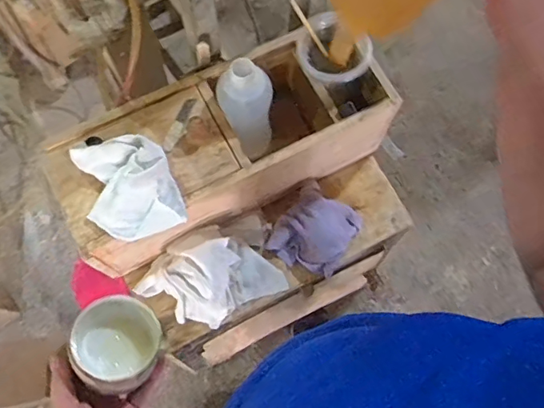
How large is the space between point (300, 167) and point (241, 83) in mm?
189

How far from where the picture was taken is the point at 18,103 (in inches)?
64.56

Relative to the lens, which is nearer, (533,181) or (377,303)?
(533,181)

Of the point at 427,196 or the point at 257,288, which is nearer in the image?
the point at 257,288

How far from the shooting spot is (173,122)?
2.485 ft

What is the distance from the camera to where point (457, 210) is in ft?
4.91

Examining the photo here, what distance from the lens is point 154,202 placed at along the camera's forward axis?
696 millimetres

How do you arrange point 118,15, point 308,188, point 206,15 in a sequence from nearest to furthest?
point 206,15 < point 118,15 < point 308,188

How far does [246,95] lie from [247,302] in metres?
0.35

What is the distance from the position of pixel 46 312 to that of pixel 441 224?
1.16 metres

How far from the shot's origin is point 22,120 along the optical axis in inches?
60.32

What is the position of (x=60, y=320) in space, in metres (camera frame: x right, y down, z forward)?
(-0.589, 0.324, 1.396)

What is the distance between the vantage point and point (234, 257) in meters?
0.83

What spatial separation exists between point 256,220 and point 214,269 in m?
0.14

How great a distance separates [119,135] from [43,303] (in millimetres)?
872

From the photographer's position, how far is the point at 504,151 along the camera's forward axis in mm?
422

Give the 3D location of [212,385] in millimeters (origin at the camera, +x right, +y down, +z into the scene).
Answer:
(-161, 490, 1357)

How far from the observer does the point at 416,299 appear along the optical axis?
4.659 feet

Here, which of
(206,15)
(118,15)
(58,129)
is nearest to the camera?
(206,15)

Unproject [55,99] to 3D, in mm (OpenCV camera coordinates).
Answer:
(-688, -332, 1595)

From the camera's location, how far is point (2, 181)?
151.9 centimetres

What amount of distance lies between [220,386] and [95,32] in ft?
3.15

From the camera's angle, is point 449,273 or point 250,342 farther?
point 449,273
